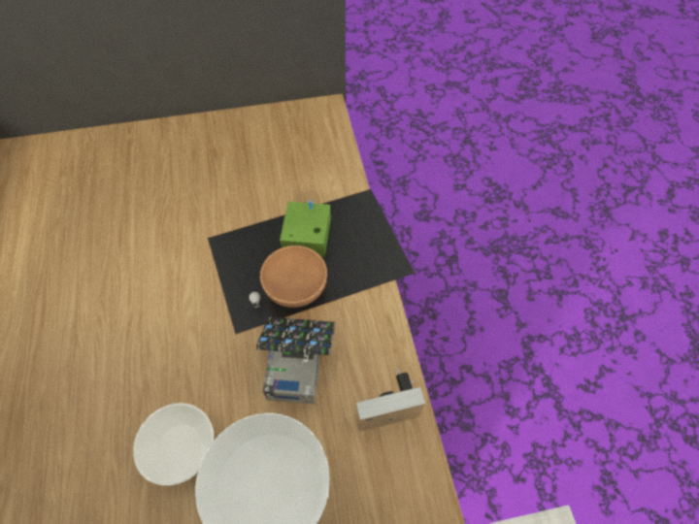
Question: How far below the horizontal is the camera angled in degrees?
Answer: 59

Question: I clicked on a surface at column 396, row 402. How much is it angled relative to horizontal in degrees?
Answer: 0

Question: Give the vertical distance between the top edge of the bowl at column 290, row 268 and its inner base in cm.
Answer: 5.6

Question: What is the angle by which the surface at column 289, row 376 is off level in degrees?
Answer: 0

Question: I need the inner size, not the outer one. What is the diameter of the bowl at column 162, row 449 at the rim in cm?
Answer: 14.0

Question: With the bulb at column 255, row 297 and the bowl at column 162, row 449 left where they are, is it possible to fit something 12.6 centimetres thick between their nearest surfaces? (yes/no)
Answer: yes

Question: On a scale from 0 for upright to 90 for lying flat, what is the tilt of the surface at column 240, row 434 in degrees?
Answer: 12

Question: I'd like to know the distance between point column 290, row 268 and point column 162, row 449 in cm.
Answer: 46.0

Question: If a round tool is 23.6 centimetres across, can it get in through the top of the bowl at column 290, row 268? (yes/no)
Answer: no

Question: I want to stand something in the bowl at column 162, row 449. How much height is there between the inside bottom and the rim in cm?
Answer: 4.1

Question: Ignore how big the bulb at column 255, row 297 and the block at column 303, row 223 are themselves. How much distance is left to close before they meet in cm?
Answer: 12.3

